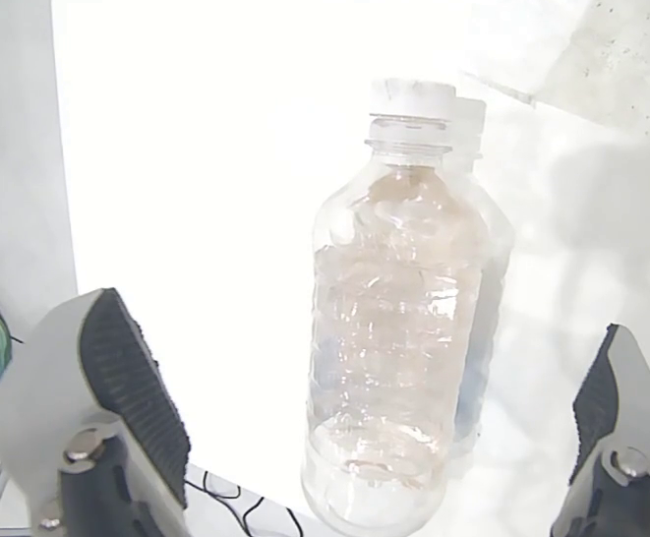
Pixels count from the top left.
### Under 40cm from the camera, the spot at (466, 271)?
yes

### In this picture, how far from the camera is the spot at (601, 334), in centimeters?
Around 18.0cm.

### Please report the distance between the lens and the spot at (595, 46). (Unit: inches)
That's 6.3in.

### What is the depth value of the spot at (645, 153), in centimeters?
16.0cm from the camera.

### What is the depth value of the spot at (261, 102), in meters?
Maybe 0.230m.

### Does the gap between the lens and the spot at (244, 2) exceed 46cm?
no

